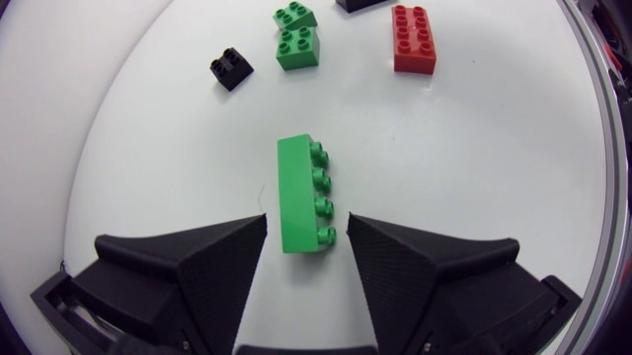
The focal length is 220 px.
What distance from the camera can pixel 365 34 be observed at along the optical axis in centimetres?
17.2

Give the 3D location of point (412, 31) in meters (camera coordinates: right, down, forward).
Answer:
(0.082, -0.099, 0.137)

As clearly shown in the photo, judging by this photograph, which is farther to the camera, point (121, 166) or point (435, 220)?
point (121, 166)

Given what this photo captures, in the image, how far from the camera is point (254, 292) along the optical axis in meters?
0.136

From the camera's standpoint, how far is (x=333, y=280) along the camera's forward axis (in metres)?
0.124

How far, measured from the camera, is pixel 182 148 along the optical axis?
0.656ft

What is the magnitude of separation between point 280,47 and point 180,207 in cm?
16.6

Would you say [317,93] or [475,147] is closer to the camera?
[475,147]

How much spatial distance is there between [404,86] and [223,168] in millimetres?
154

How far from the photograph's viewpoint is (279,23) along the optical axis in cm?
18.5

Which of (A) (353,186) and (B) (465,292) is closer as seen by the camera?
(B) (465,292)

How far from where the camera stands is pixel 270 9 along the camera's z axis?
23.0 centimetres

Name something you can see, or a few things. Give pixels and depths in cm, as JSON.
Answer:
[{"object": "table", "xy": [474, 169], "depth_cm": 11.5}, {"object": "small black brick", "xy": [230, 67], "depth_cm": 18.4}, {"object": "long green brick", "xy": [295, 192], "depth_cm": 11.8}, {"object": "long red brick", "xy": [413, 36], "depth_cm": 13.5}]

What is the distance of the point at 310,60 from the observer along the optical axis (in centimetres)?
17.1

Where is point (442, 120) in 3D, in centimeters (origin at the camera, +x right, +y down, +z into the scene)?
(9.4, -2.7, 13.1)

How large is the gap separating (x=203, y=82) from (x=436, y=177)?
0.784 feet

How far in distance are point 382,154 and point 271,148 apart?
80 mm

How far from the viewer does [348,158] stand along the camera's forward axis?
14.5cm
